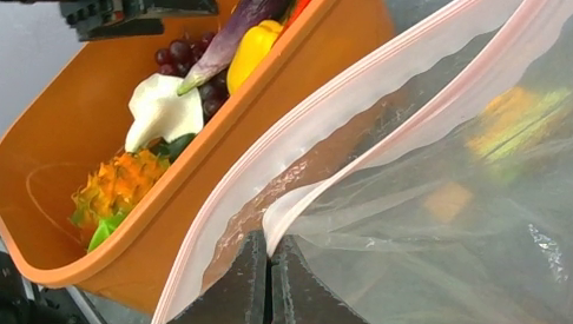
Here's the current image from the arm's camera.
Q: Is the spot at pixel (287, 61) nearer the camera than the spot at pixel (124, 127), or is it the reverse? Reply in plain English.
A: The spot at pixel (287, 61) and the spot at pixel (124, 127) differ in depth, and the closer of them is the spot at pixel (287, 61).
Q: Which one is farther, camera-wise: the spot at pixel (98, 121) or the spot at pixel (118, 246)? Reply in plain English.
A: Between the spot at pixel (98, 121) and the spot at pixel (118, 246), the one lying at greater depth is the spot at pixel (98, 121).
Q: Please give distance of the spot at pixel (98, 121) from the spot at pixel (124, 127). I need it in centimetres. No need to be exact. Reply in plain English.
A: The Euclidean distance from the spot at pixel (98, 121) to the spot at pixel (124, 127) measures 3cm.
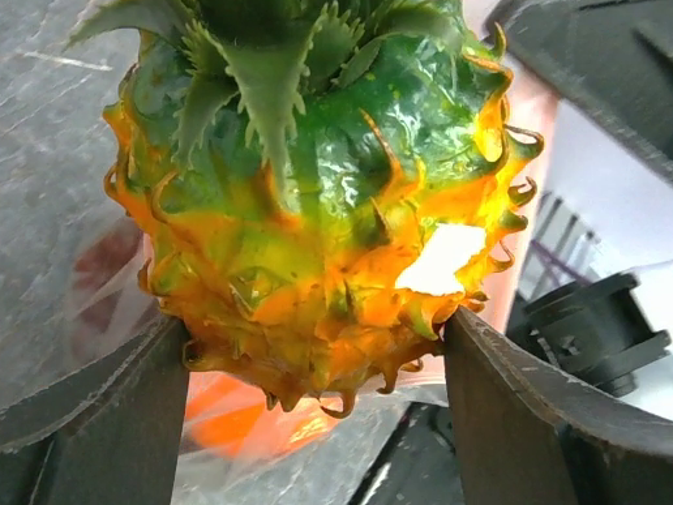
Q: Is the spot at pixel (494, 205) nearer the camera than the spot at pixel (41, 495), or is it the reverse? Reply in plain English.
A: The spot at pixel (494, 205) and the spot at pixel (41, 495) differ in depth, and the closer of them is the spot at pixel (41, 495).
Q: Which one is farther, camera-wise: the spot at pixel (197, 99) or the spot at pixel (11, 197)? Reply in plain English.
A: Between the spot at pixel (197, 99) and the spot at pixel (11, 197), the one lying at greater depth is the spot at pixel (11, 197).
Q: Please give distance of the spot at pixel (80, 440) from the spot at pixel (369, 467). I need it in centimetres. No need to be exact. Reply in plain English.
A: The Euclidean distance from the spot at pixel (80, 440) to the spot at pixel (369, 467) measures 37cm.
